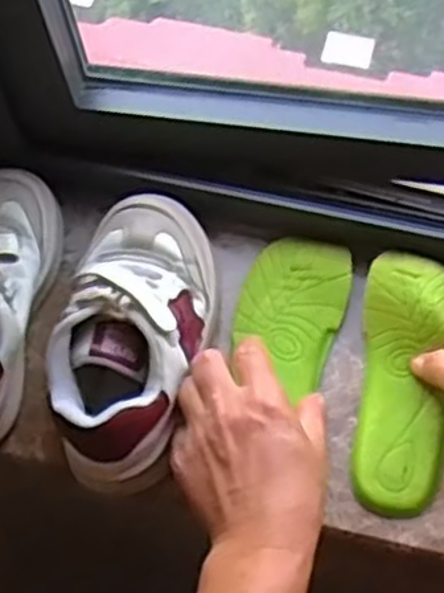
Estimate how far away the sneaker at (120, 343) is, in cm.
51.4
